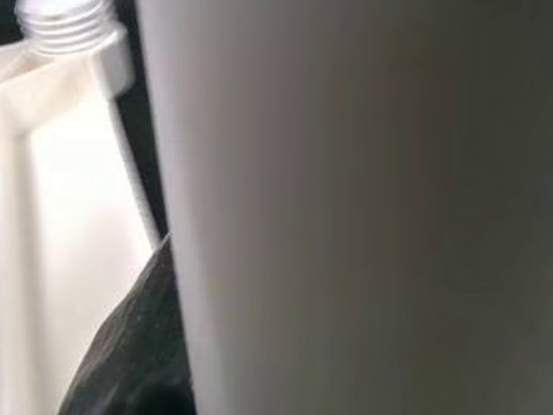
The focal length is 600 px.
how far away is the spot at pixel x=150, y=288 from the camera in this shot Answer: 71mm.
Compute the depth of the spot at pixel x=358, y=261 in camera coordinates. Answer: 54mm.
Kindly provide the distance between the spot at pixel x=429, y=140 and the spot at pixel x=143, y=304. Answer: 38mm.
